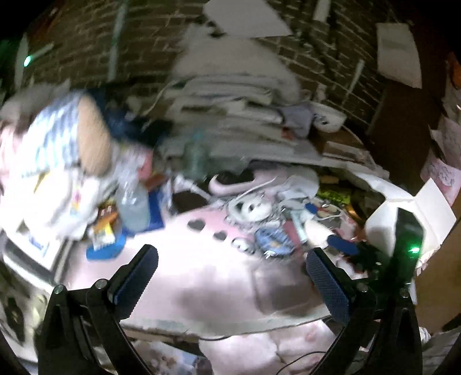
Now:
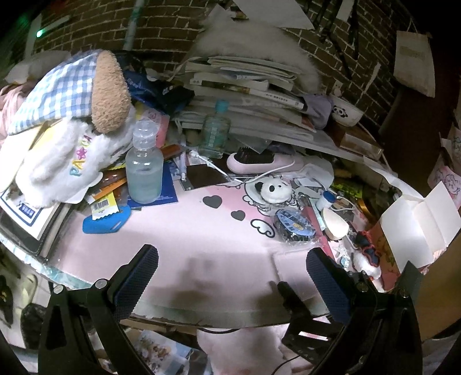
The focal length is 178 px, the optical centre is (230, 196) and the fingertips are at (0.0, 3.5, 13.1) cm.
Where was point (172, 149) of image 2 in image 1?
[158, 178]
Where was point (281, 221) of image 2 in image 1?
[259, 240]
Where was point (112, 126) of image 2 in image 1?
[100, 169]
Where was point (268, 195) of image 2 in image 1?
[248, 215]
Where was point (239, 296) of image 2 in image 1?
[226, 308]
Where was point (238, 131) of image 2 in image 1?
[218, 154]
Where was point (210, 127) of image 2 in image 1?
[191, 154]
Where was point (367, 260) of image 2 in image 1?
[351, 267]
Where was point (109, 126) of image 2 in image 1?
[97, 169]
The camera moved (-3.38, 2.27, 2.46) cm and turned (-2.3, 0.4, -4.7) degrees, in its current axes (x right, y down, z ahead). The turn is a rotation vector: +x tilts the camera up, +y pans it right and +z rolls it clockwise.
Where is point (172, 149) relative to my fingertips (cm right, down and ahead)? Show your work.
Match in image 1: (158, 178)
Lens distortion: small
Corrected for the turn = (158, 178) rotated by (2.3, -0.4, 4.7) degrees = (158, 165)
Disparity in y = 165 - 149 = 16 px
Pixels from centre = 165 - 196 = -31 px
Depth = (focal length * move down - pixels from centre * move ahead) / disparity = (178 * 2.27 - (-31) * 2.46) / 16 = (404.06 - (-76.26)) / 16 = 480.32 / 16 = 30.0 cm
Right of the camera ~ -10.4 cm
Down from the camera ~ -8.5 cm
From the fingertips = (right, down, depth) - fingertips = (-10.4, -8.5, 30.0) - (0.0, 3.5, 13.1) = (-10.4, -12.0, 16.9) cm
Between the fingers? no
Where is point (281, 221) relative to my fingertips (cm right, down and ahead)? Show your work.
Match in image 1: (259, 240)
Lens distortion: small
Corrected for the turn = (259, 240) rotated by (2.3, -0.4, 4.7) degrees = (254, 235)
Disparity in x = 254 - 281 = -27 px
Pixels from centre = 254 - 230 = 24 px
Depth = (focal length * move right - pixels from centre * move ahead) / disparity = (178 * (-3.38) - 24 * 2.46) / (-27) = (-601.64 - 59.04) / (-27) = -660.68 / (-27) = 24.5 cm
Right of the camera ~ 7.4 cm
Down from the camera ~ 3.5 cm
From the fingertips = (right, down, depth) - fingertips = (7.4, 3.5, 24.5) - (0.0, 3.5, 13.1) = (7.4, 0.0, 11.4) cm
Between the fingers? no
